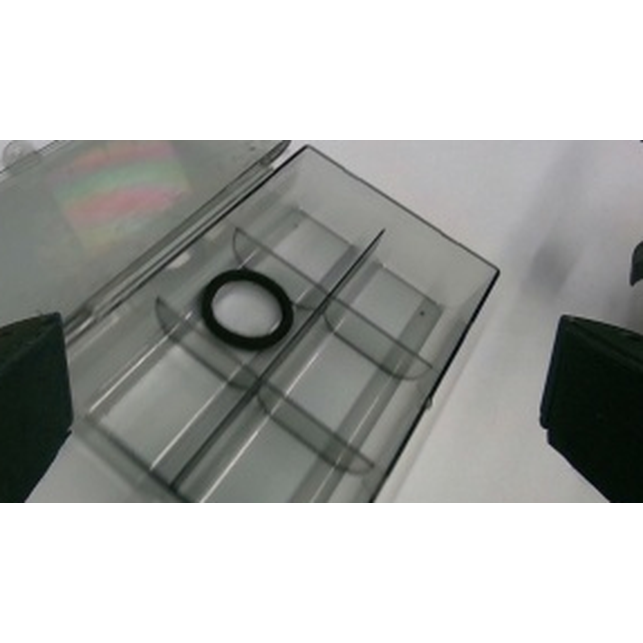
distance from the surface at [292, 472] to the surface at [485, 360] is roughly 13.1 cm
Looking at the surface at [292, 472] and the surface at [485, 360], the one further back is the surface at [485, 360].
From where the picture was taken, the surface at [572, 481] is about 26.4 cm away.
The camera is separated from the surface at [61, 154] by 26.7 cm.
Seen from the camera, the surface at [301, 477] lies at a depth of 21.9 cm.
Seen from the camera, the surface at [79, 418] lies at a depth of 20.0 cm.
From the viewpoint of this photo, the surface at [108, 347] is 20.1 cm away.
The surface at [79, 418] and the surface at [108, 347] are 3.3 cm apart.
